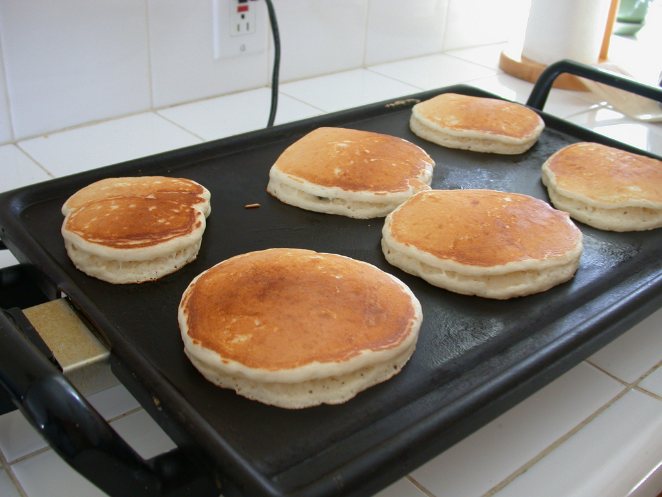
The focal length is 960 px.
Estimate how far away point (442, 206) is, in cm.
55.3
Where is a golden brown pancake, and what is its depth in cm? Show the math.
Location: (298, 326)
Edge pixels: (181, 324), (417, 328)
Span in pixels = √((417 − 181)² + (328 − 324)²) = 236 px
Actual span ≈ 11.2 cm
Depth = focal length × actual span / span in pixels = 960 × 11.2 / 236 = 45.6 cm
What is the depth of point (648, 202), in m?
0.574
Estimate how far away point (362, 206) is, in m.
0.575
